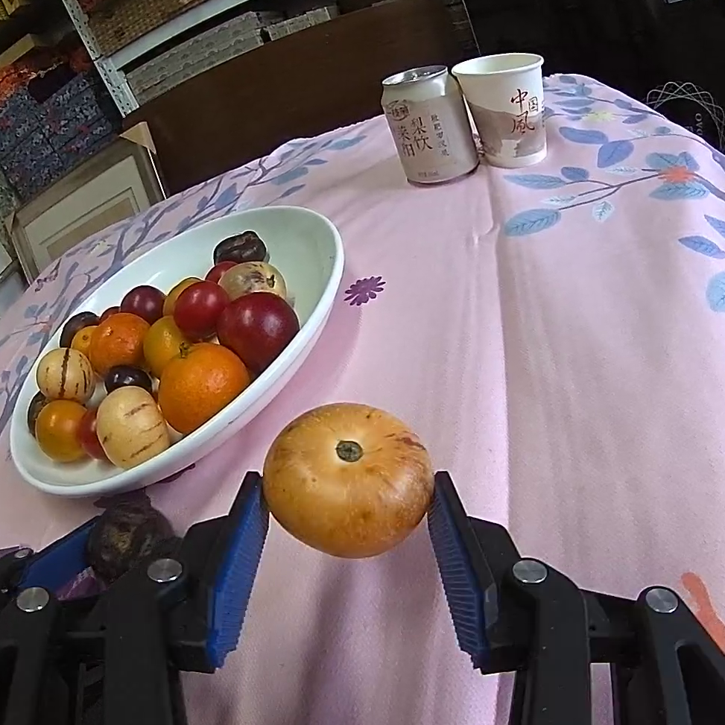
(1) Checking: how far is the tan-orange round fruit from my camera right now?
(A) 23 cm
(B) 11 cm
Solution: B
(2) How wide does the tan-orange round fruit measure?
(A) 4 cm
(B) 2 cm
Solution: A
